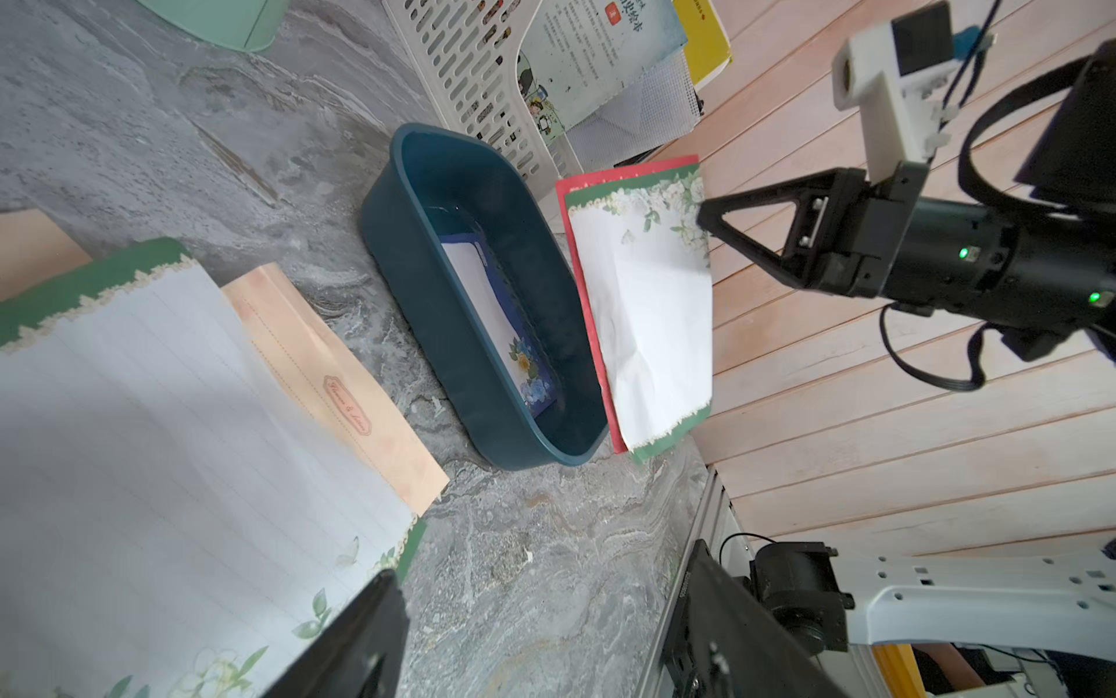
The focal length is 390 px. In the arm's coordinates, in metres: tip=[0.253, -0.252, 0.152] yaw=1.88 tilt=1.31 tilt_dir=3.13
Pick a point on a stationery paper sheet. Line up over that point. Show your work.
Stationery paper sheet: at (199, 527)
Going straight down, the gripper lands at: (301, 632)
Error right in the picture ≈ -0.055 m
Error up in the picture ≈ 0.023 m
Picture right, in the arm's axes = (cos(yaw), sin(yaw)) = (cos(1.88), sin(1.88)) = (-0.304, 0.953)
Picture up, in the arm's axes = (-sin(yaw), cos(yaw)) = (-0.953, -0.304)
Move = error right × picture right + error up × picture up = -0.055 × (-0.304, 0.953) + 0.023 × (-0.953, -0.304) = (-0.005, -0.059) m
New position = tip + move = (0.253, -0.252) + (-0.005, -0.059) = (0.248, -0.311) m
Distance to move = √((-0.005)² + (-0.059)²) = 0.059 m
Already lined up (within 0.02 m)? 0.059 ≥ 0.02, so no
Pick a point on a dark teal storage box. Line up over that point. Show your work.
Dark teal storage box: at (443, 170)
Going straight down, the gripper lands at: (301, 632)
Error right in the picture ≈ -0.021 m, after correcting for the viewing angle (in raw pixels, the point is right of the landing spot)
Error up in the picture ≈ 0.283 m
Picture right, in the arm's axes = (cos(yaw), sin(yaw)) = (cos(1.88), sin(1.88)) = (-0.304, 0.953)
Picture up, in the arm's axes = (-sin(yaw), cos(yaw)) = (-0.953, -0.304)
Move = error right × picture right + error up × picture up = -0.021 × (-0.304, 0.953) + 0.283 × (-0.953, -0.304) = (-0.263, -0.106) m
New position = tip + move = (0.253, -0.252) + (-0.263, -0.106) = (-0.010, -0.358) m
Distance to move = √((-0.263)² + (-0.106)²) = 0.284 m
Already lined up (within 0.02 m)? 0.284 ≥ 0.02, so no
